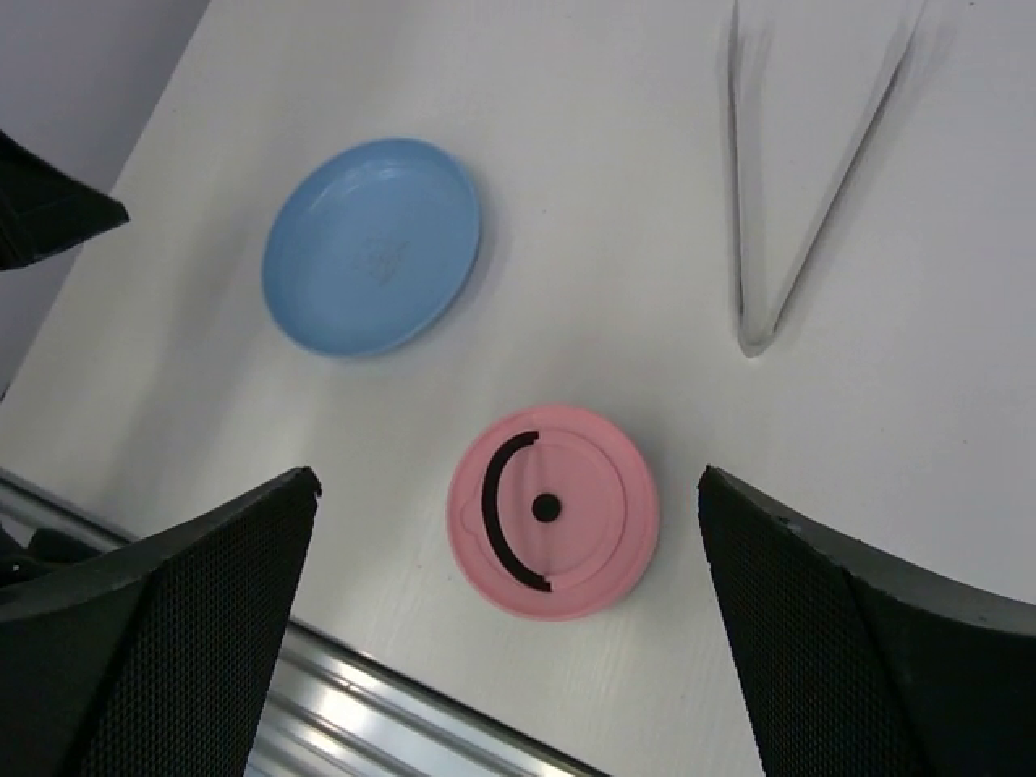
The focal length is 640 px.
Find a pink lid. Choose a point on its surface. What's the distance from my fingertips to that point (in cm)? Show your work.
Where the fingertips would meet: at (502, 480), depth ~ 14.9 cm
Pink lid: at (552, 505), depth ~ 36.2 cm
Forward = object depth - fingertip depth = 36.2 - 14.9 = 21.3 cm
Right of the fingertips ~ 2.4 cm
Down from the fingertips ~ 4.4 cm
Straight-line distance = sqrt(forward**2 + right**2 + down**2) = sqrt(21.3**2 + 2.4**2 + 4.4**2) = 21.9 cm
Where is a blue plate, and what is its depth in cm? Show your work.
Position in the image: (373, 246)
Opposite edges: (300, 344), (443, 152)
Size in the image = sqrt((443 - 300)**2 + (344 - 152)**2) = 239 px
Physical size ~ 19.8 cm
Depth = focal length * physical size / size in the image = 640 * 19.8 / 239 = 53.0 cm
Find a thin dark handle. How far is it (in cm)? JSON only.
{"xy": [491, 486], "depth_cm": 37.5}
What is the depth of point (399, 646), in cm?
43.7
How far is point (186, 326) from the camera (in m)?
0.584
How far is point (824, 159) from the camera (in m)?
0.448
